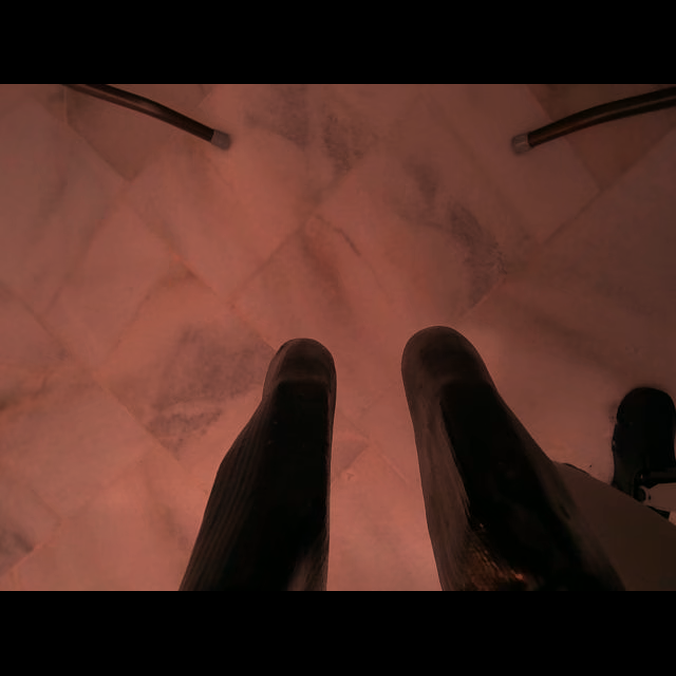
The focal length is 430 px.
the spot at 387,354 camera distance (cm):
65.1
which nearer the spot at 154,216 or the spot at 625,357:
spot at 625,357
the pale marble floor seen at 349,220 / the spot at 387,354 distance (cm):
21.5
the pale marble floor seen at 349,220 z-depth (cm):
66.3
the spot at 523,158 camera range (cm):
62.4
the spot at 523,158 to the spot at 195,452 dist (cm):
67.8
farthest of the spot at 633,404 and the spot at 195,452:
spot at 195,452
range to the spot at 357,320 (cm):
65.9
